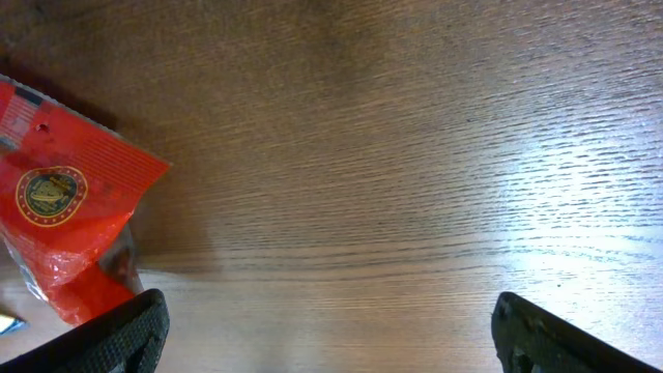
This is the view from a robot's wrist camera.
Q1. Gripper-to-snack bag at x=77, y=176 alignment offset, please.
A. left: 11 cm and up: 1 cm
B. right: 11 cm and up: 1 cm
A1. A.

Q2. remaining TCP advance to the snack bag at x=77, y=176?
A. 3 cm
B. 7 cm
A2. B.

